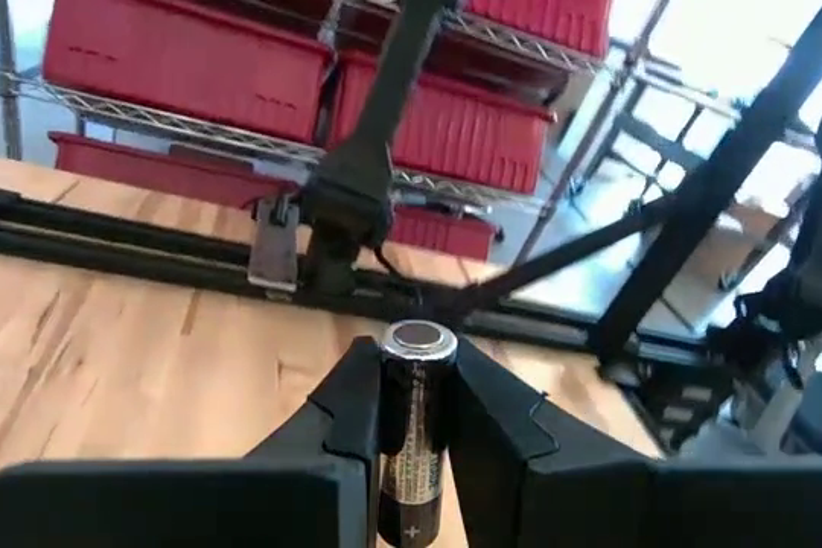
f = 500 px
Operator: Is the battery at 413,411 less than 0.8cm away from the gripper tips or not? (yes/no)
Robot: no
